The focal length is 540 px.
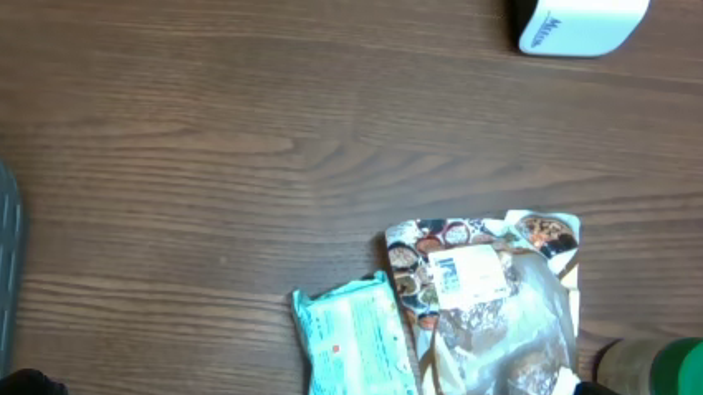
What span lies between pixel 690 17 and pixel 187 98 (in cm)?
45.7

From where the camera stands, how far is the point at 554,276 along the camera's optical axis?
1.309 ft

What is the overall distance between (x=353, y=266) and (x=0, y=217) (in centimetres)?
23.6

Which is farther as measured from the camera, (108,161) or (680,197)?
(680,197)

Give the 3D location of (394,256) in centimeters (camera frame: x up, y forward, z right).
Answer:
(-4.2, 38.3, 3.0)

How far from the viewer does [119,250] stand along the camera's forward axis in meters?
0.381

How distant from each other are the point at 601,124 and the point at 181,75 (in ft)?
1.153

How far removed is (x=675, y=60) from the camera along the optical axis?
0.502 meters

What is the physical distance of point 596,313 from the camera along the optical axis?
42.4 centimetres

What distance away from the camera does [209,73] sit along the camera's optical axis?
430 millimetres

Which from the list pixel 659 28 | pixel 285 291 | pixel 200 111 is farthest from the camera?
pixel 659 28

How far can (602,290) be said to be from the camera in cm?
43.0

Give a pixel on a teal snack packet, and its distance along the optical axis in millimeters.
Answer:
[358, 369], 360 millimeters

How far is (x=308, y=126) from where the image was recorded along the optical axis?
1.410ft

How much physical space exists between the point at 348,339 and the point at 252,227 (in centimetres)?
11.1

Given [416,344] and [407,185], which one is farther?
[407,185]

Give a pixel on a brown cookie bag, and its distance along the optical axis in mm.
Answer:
(498, 346), 375 mm

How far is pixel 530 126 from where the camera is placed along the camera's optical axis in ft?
1.509

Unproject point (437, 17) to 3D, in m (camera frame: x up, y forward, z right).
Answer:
(0.156, 0.476, 0.073)
